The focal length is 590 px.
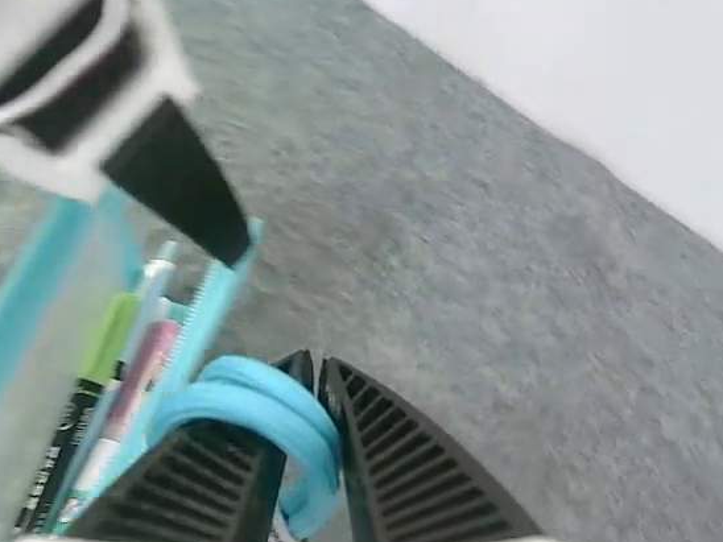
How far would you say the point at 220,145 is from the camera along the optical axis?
37.2 centimetres

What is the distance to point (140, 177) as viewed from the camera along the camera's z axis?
0.14 meters

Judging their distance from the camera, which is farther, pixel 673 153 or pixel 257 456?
pixel 673 153

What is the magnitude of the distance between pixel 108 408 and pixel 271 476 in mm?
193

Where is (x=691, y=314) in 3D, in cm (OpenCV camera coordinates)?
(25.2, 3.3, 45.4)

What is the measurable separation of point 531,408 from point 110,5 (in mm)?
323

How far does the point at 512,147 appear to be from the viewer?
470 mm

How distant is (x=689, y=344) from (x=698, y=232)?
12.2 centimetres

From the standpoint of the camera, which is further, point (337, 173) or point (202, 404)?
point (337, 173)

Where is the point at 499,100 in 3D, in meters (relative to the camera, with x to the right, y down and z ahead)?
(0.114, -0.141, 0.490)

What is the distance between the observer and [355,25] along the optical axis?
46.9cm

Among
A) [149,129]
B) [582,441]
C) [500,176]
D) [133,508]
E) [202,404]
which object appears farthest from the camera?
[500,176]

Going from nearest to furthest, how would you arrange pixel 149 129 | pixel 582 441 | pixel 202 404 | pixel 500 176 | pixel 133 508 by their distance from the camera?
pixel 133 508
pixel 202 404
pixel 149 129
pixel 582 441
pixel 500 176

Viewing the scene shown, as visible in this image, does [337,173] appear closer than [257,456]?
No

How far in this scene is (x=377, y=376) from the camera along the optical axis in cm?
33.7

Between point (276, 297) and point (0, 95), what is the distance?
0.24 metres

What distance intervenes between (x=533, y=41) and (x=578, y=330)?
22.2cm

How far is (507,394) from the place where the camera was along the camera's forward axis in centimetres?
36.3

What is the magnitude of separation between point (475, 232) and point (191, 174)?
287mm

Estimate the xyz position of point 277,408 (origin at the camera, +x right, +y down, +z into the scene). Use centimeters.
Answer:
(-1.5, 2.5, 10.7)

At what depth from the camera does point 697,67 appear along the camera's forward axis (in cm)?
42.3

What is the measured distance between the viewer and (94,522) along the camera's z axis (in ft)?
0.26

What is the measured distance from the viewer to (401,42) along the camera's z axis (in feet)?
1.58
